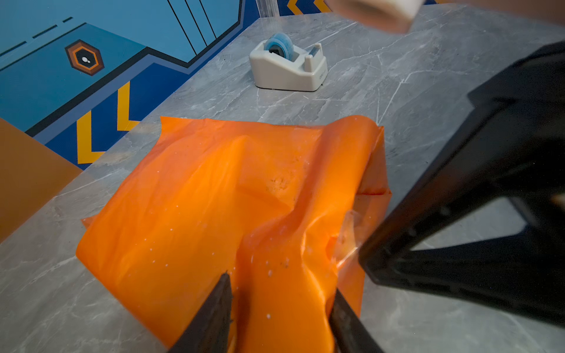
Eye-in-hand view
[request] What depth would a depth sensor at the camera report for the spot at pixel (320, 66)?
A: 28.7 centimetres B: 46.5 centimetres
[reply] A
[request] The spot at pixel (101, 224) is further than the spot at pixel (343, 314) by how much?
A: 15.8 centimetres B: 10.9 centimetres C: 7.5 centimetres
[reply] C
[request] How far away from the viewer does the spot at pixel (66, 185) sit?
A: 34.6 centimetres B: 14.4 centimetres C: 22.3 centimetres
[reply] A
[request] What depth would a depth sensor at the camera report for the spot at pixel (52, 321)?
A: 19.5 centimetres B: 68.4 centimetres C: 45.0 centimetres D: 29.7 centimetres
[reply] A
[request] How far does the spot at pixel (117, 209) lie from the point of view of this shot?
A: 10.4 centimetres B: 14.6 centimetres C: 20.4 centimetres
[reply] B
